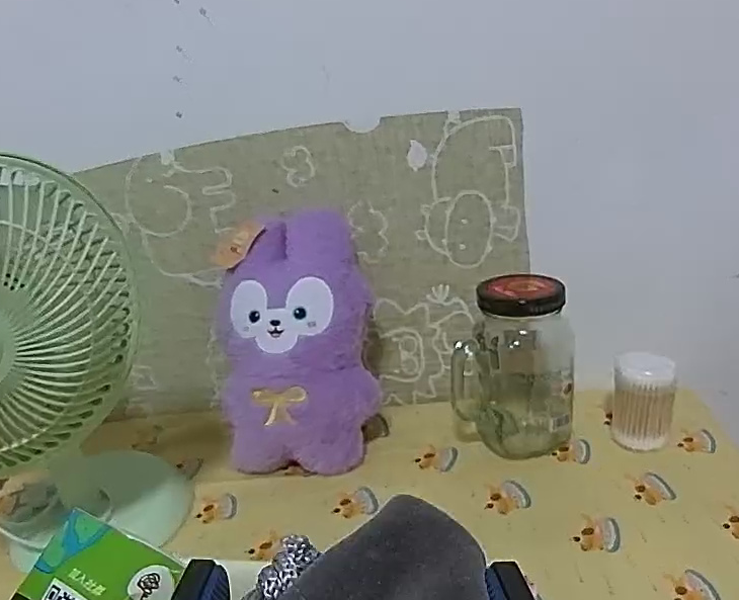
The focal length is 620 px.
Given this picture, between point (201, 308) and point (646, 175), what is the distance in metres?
0.450

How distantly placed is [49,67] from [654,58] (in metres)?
0.571

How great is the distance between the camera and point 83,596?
0.372 feet

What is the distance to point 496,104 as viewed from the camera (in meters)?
0.538

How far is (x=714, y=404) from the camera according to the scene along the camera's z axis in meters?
0.611

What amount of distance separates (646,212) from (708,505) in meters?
0.282

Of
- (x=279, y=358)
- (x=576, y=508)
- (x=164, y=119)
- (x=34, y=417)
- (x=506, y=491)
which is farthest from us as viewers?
(x=164, y=119)

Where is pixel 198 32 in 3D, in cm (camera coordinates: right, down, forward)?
(-15.1, -25.2, 52.4)

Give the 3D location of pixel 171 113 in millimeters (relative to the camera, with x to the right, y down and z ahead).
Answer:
(-181, -180, 549)

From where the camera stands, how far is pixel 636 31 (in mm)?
507

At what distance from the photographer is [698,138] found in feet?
1.748

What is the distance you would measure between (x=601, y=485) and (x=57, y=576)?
0.431 metres

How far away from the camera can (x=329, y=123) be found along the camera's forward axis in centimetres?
54.9

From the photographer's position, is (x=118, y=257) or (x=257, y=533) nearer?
(x=118, y=257)

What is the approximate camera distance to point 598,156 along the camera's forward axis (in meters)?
0.545

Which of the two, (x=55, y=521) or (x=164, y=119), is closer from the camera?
(x=55, y=521)

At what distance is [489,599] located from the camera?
0.098m
